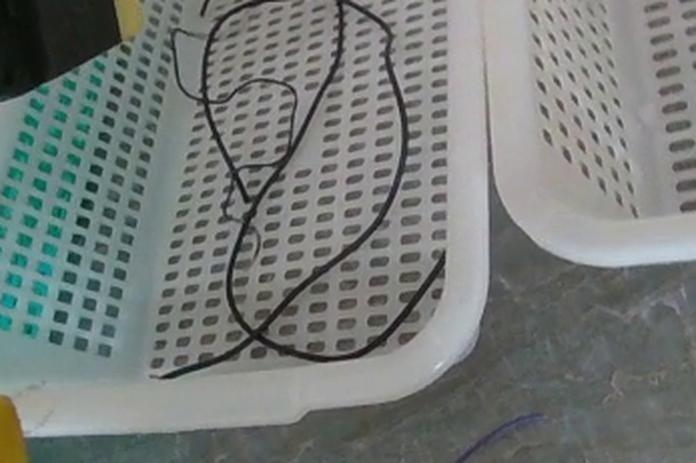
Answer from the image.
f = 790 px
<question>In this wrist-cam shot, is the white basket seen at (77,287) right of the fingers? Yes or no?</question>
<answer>No.</answer>
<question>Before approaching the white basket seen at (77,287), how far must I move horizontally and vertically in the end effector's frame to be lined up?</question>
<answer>Left 147mm; down 172mm.</answer>
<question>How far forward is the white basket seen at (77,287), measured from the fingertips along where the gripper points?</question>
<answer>About 259mm.</answer>
